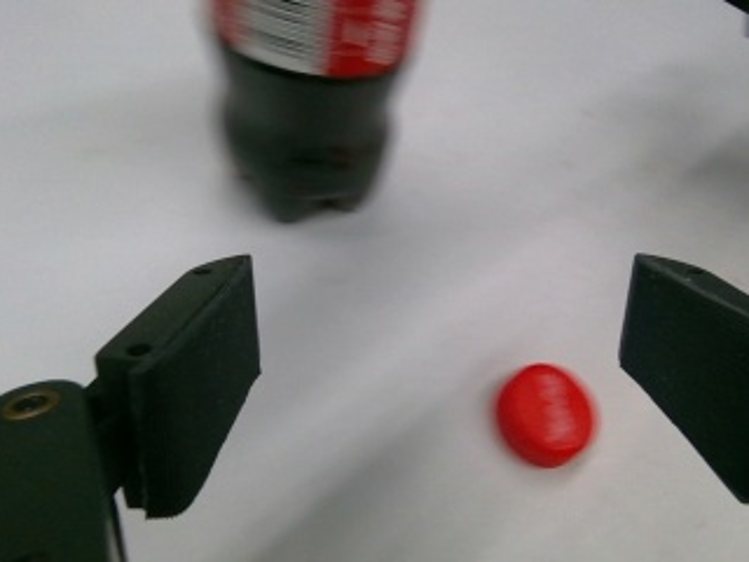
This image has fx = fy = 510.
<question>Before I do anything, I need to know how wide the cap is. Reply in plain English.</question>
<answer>A gripper closing on the cap needs an opening of about 3.1 cm.</answer>
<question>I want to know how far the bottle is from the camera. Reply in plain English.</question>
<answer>The z-distance from the camera to the bottle is 15.6 cm.</answer>
